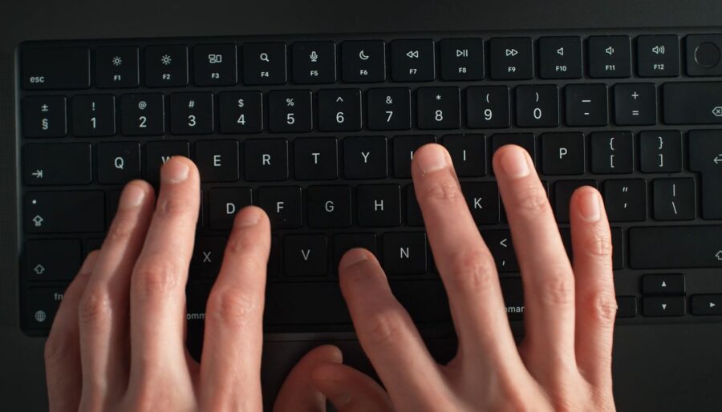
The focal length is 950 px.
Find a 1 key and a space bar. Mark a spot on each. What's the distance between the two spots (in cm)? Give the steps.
1 key: at (94, 115), depth ≈ 37.5 cm
Space bar: at (334, 304), depth ≈ 37.5 cm
Difference across the image ≈ 12.0 cm
Depth difference = 37.5 - 37.5 = 0.0 cm
Total distance = sqrt(difference across the image^2 + depth difference^2) = sqrt(12.0^2 + 0.0^2) = 12.0 cm
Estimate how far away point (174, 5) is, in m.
0.38
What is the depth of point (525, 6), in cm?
37.5
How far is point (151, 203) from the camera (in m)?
0.38
